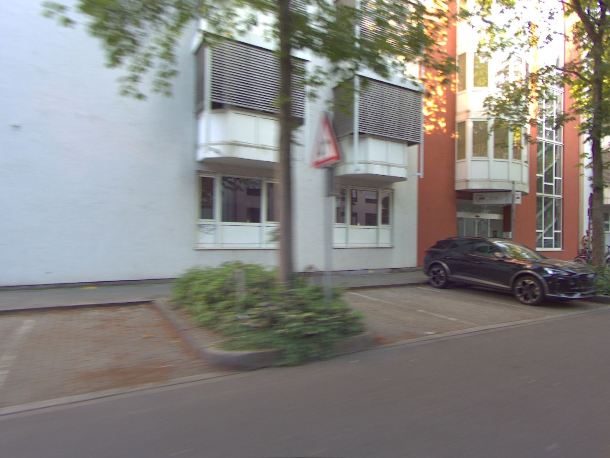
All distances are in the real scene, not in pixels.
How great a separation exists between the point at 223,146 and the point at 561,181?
65.7 ft

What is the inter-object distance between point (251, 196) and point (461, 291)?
8.23m

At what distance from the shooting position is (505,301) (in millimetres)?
8823

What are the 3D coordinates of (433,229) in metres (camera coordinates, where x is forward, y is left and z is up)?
(15.81, -5.39, -0.01)

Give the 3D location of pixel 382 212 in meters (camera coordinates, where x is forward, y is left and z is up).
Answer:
(15.88, -3.29, 0.67)

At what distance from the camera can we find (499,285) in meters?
9.60

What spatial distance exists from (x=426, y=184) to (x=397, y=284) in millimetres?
6098

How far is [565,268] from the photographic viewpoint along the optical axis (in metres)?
8.59

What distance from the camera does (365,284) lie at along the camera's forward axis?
10568 mm

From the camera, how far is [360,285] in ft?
34.5

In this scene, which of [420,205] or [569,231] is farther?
[569,231]

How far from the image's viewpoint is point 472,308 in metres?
7.87

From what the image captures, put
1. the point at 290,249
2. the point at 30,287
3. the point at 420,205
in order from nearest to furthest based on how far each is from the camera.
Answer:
the point at 290,249
the point at 30,287
the point at 420,205

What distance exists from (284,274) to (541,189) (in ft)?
77.3

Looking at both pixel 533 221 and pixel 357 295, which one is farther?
pixel 533 221

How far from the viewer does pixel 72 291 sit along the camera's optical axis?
815 centimetres

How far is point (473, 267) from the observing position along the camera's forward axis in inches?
401

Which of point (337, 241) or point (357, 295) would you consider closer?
point (357, 295)

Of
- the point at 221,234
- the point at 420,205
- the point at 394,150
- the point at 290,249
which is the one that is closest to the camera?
the point at 290,249

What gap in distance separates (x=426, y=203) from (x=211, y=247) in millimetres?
9254

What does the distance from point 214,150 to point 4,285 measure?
5.58 meters

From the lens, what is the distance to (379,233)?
46.2ft

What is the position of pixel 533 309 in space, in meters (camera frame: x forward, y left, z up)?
(8.03, -4.89, -1.66)
